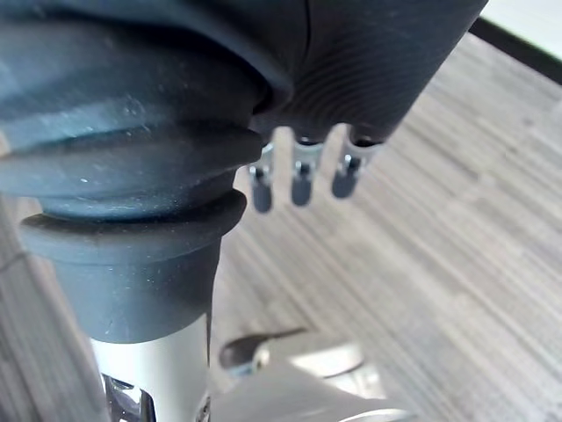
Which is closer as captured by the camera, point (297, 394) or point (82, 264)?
point (82, 264)

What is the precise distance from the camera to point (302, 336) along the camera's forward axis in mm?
528

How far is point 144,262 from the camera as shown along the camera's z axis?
0.185 ft

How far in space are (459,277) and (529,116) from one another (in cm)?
47.6

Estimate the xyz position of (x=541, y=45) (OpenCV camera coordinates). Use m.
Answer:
(0.673, -0.449, 0.649)

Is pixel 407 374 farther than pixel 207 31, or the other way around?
pixel 407 374

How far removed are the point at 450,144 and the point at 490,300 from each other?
0.37 meters

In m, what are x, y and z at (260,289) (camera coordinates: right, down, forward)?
(-0.031, 0.142, 0.562)

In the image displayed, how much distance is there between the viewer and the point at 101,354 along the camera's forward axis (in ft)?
0.22

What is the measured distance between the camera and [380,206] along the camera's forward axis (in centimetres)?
61.2

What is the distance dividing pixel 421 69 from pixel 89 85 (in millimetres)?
83

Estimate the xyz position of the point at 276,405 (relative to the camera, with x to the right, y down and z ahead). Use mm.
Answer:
(1, 160, 233)

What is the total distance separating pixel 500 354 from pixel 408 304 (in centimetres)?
18.2

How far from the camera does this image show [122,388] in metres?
0.08

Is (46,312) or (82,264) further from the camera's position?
(46,312)

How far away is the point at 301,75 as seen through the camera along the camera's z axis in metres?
0.07

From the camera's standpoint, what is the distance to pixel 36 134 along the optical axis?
46 mm

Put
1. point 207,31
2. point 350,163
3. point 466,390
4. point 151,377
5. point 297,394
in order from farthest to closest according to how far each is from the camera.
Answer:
1. point 466,390
2. point 297,394
3. point 350,163
4. point 151,377
5. point 207,31

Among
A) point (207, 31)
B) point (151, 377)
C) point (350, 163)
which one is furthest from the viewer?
point (350, 163)

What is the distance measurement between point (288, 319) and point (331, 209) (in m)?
0.26

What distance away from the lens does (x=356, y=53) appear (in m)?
0.07

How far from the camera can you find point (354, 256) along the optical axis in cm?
57.6

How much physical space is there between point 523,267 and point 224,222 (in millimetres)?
720
